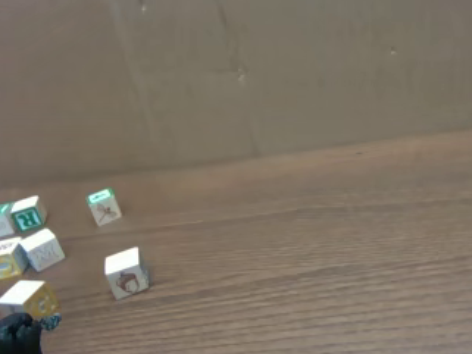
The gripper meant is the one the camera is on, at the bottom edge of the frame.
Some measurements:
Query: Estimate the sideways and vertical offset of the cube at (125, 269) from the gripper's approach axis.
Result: 0.15 metres to the left, 0.18 metres down
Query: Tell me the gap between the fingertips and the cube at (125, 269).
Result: 0.36 metres
